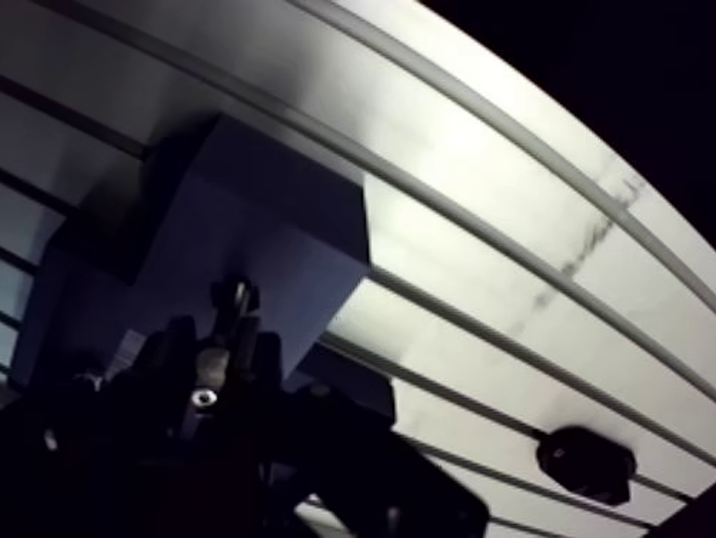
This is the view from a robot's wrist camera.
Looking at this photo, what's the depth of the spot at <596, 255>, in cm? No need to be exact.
~28 cm
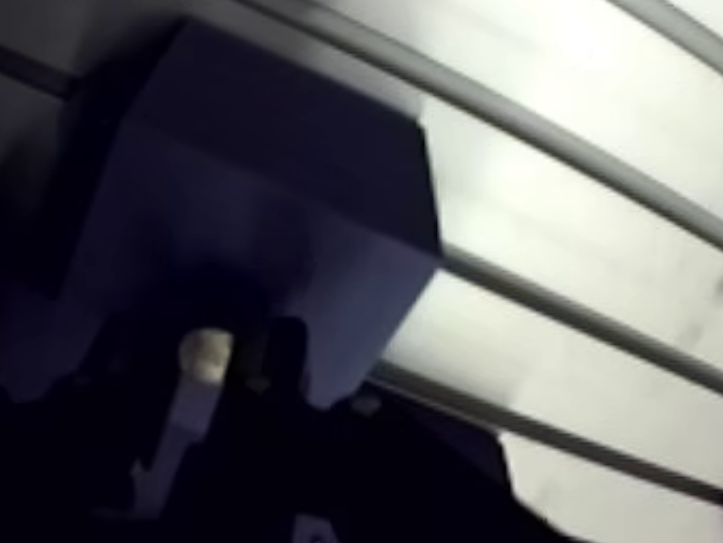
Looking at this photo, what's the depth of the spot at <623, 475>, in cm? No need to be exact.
~32 cm
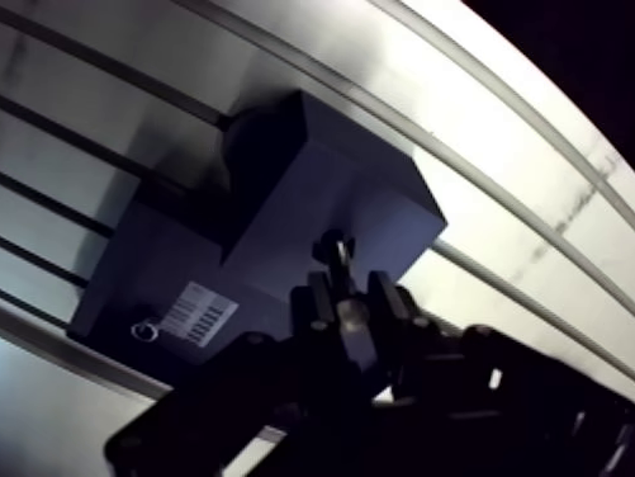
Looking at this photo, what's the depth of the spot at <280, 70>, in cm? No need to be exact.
~24 cm
